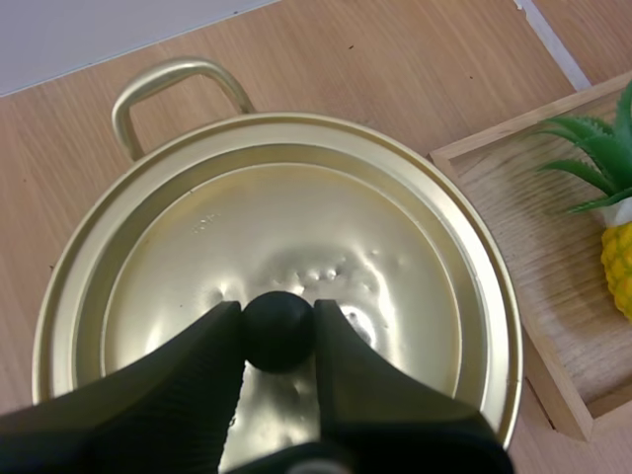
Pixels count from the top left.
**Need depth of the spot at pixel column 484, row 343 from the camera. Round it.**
approx. 0.14 m

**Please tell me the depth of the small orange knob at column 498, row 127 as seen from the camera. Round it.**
no small orange knob in view

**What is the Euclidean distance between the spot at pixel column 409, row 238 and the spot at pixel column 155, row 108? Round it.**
approx. 0.18 m

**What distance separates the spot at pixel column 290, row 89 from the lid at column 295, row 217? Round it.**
approx. 0.13 m

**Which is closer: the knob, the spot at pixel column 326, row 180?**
the knob

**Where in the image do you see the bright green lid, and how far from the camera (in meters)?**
can't see any bright green lid

